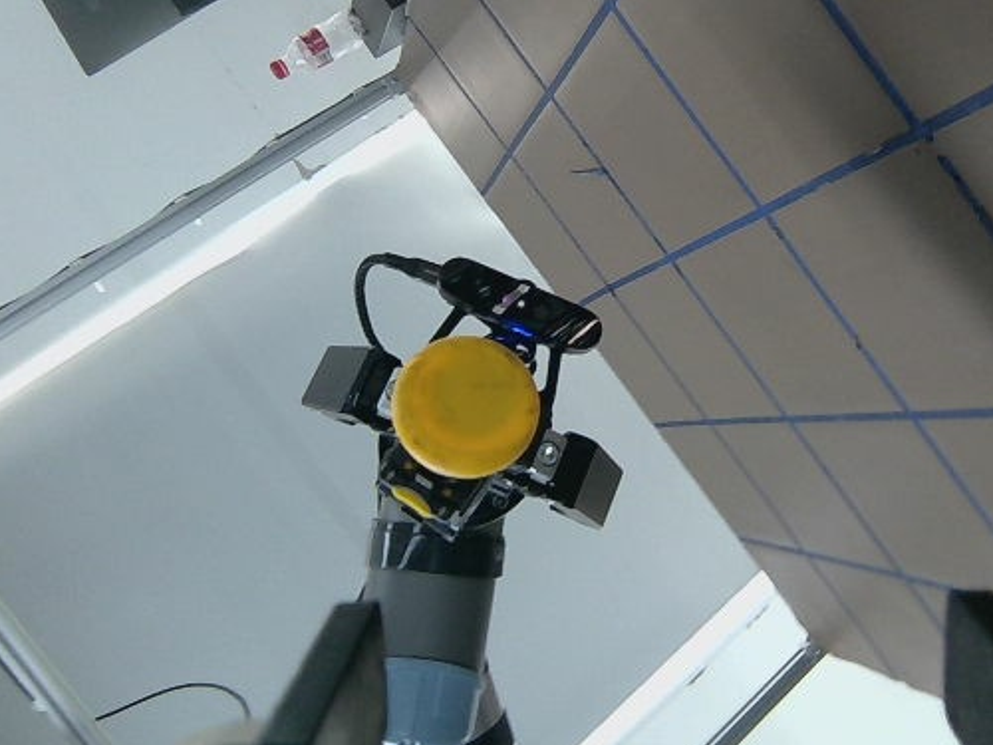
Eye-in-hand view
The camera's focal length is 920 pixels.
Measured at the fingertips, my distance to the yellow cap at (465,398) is 141 mm.
